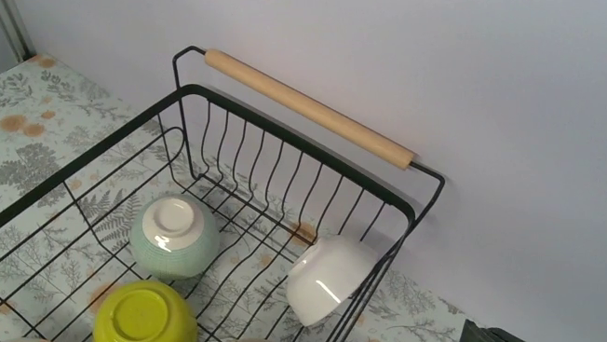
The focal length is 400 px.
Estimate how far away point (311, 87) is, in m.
0.415
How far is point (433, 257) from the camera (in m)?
0.477
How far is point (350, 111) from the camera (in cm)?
40.6
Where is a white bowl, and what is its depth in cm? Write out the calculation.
Pixel: (329, 275)
Endpoints: (292, 309), (359, 242)
Size in the image = √((359 − 292)² + (309 − 242)²) = 95 px
Actual size ≈ 9.7 cm
Depth = focal length × actual size / size in the image = 400 × 9.7 / 95 = 40.8 cm
